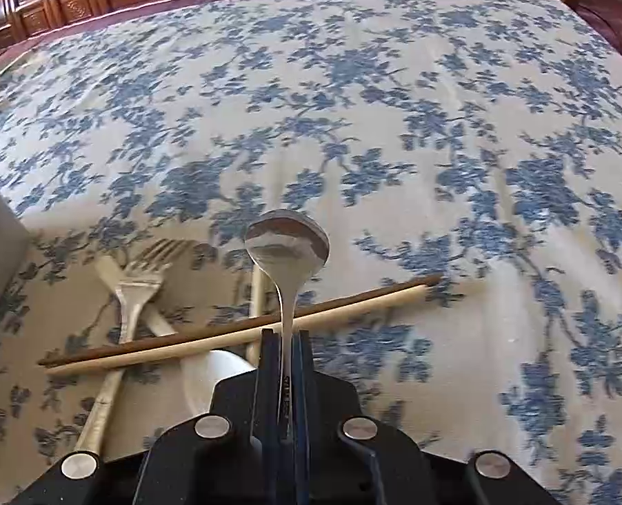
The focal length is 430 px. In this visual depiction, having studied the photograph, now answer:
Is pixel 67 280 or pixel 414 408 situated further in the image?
pixel 67 280

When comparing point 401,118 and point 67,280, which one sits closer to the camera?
point 67,280

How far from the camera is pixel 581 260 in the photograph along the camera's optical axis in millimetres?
201

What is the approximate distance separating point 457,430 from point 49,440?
0.623 feet

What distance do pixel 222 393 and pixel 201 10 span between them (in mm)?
637

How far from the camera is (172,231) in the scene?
0.823ft

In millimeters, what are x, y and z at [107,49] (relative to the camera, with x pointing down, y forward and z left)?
(-299, 522, 297)

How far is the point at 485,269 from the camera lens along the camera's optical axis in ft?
0.678

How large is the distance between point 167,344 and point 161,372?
0.047 feet

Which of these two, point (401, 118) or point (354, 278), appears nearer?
point (354, 278)

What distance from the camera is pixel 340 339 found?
0.192 meters

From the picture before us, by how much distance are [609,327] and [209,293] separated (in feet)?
0.684

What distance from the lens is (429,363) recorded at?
179 mm

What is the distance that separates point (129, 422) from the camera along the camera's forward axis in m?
0.173

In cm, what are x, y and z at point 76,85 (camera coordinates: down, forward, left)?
(-21.1, 44.6, 29.4)

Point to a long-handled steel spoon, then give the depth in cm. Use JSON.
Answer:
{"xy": [287, 247], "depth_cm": 14.5}

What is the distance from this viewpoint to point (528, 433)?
15.0 centimetres

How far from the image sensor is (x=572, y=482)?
13.1cm
